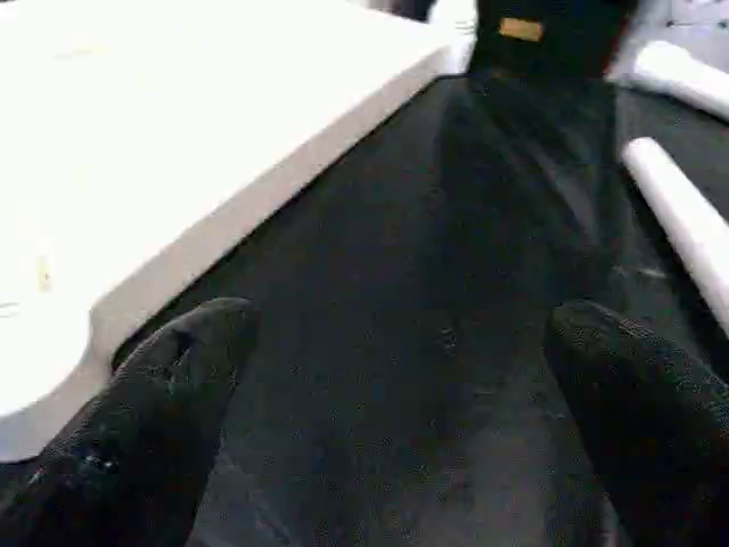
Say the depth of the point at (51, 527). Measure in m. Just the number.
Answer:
0.048
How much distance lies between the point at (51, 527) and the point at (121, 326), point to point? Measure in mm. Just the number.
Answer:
166
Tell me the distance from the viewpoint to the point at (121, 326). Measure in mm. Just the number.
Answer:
196
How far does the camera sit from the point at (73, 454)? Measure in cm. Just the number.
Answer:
5.4
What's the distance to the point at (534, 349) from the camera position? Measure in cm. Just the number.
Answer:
21.3
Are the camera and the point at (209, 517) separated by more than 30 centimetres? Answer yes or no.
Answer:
no
